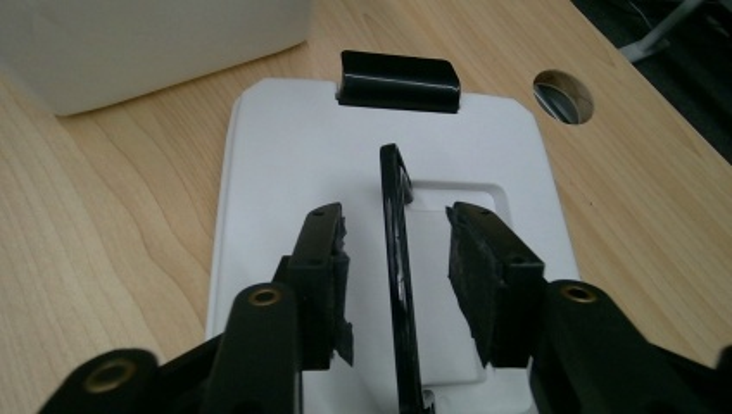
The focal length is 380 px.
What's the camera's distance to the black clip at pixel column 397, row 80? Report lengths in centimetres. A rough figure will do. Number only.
20

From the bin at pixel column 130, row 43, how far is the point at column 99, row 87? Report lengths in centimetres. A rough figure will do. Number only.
3

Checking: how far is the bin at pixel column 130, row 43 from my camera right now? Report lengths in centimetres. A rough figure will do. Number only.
18

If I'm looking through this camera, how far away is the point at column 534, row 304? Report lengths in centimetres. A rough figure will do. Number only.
7

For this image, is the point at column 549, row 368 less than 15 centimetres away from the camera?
yes

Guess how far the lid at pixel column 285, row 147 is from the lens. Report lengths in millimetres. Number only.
187

